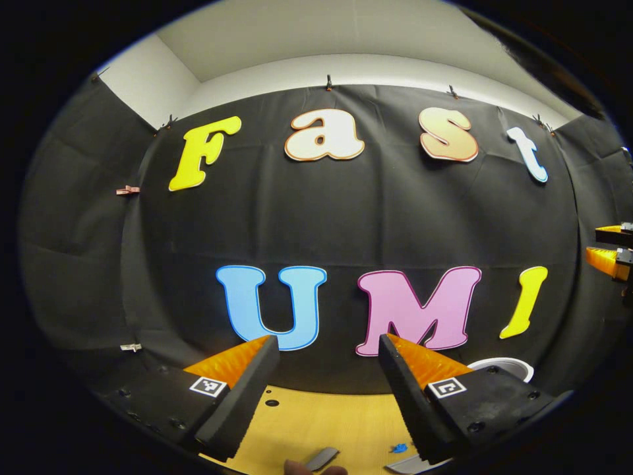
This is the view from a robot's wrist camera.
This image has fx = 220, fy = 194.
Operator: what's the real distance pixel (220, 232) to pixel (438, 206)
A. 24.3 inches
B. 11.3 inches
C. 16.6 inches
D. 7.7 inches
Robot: A
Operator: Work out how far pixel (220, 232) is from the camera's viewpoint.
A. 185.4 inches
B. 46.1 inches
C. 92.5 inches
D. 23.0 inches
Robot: D
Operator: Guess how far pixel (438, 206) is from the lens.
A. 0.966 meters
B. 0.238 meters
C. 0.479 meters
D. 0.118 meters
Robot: C
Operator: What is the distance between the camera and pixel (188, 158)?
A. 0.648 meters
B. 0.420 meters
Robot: A
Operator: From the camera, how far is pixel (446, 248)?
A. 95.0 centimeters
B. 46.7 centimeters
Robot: B
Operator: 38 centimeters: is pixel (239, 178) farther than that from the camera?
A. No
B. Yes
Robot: B
